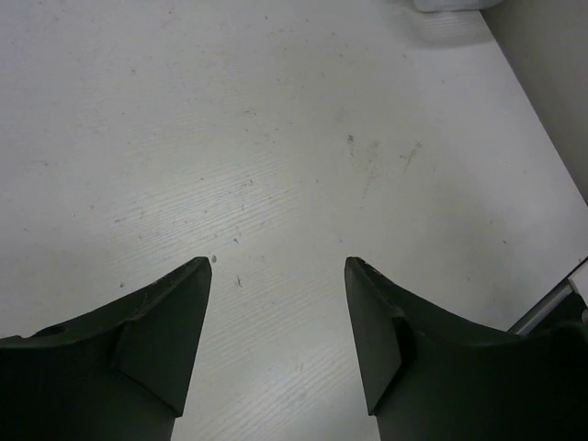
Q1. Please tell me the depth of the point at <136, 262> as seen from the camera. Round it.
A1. 27 cm.

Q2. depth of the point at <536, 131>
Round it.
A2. 55 cm.

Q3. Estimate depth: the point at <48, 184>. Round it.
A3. 26 cm.

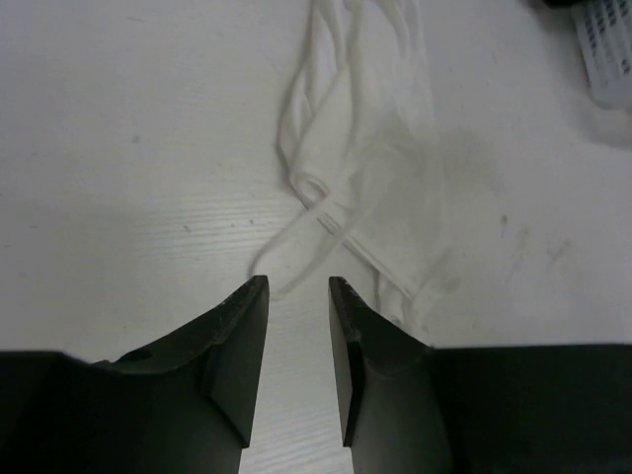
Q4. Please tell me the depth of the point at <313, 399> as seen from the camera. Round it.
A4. 26 cm.

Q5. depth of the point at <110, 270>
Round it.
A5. 22 cm.

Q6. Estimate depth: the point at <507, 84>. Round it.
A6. 42 cm.

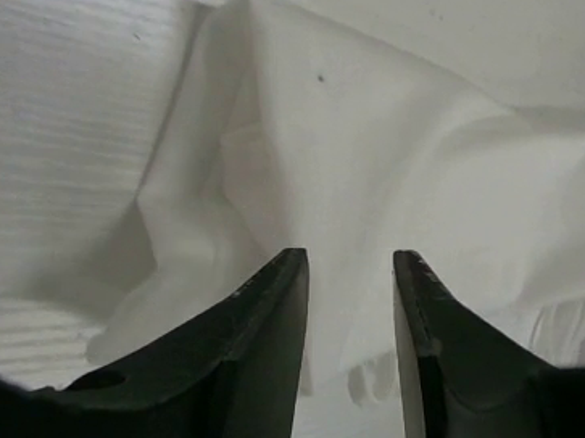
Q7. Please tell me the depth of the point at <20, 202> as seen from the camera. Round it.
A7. 16 cm.

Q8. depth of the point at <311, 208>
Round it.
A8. 19 cm.

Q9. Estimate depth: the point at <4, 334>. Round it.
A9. 17 cm.

